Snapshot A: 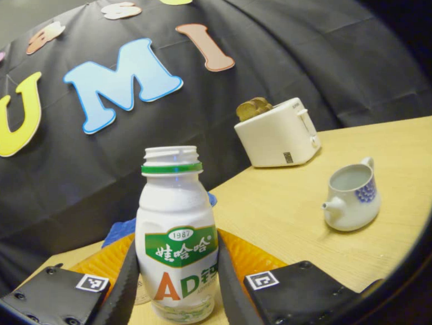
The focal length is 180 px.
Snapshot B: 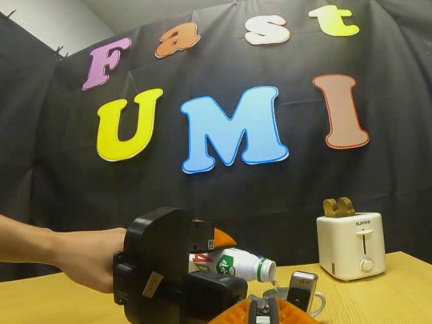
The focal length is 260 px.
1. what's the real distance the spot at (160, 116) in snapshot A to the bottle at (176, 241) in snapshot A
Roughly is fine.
Somewhere around 52cm.
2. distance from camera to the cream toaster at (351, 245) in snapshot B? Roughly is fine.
Depth: 44cm.
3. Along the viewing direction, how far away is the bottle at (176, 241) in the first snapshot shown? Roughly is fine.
Roughly 9cm from the viewpoint.
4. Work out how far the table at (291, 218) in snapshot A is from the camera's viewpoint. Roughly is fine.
26cm or so.
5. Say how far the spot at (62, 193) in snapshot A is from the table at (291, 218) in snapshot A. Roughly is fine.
~65cm
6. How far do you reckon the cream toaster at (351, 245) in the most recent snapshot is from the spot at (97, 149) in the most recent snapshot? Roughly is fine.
97cm or so.
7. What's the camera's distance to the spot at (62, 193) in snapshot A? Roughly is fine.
It's roughly 42cm from the lens.
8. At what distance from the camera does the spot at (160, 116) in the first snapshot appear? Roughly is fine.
Somewhere near 53cm.
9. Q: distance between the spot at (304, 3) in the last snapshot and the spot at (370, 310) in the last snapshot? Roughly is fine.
Approximately 141cm.
